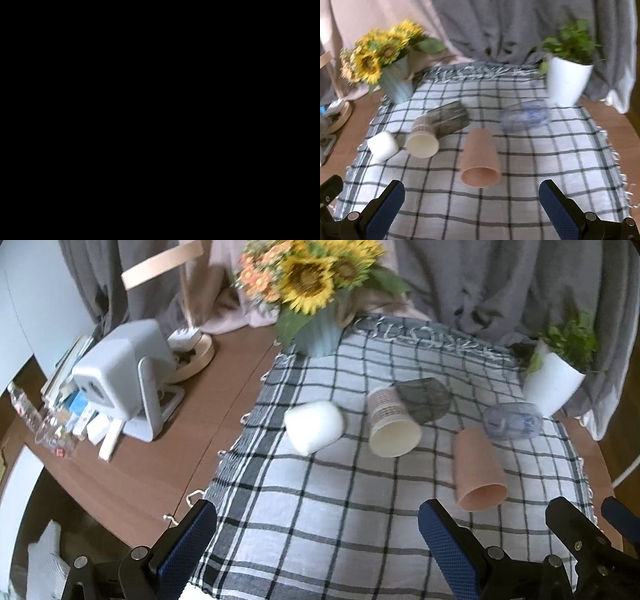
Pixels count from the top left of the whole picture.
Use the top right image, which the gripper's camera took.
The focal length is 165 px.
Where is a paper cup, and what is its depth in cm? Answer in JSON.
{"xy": [423, 141], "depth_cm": 35.6}
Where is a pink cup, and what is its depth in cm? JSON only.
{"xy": [480, 160], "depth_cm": 28.3}
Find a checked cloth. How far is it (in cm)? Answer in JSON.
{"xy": [482, 212], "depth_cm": 28.6}
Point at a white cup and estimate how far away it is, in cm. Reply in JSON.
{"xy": [382, 145], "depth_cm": 35.6}
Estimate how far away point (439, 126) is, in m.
0.40
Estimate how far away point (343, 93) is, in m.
0.62
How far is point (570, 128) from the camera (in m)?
0.40
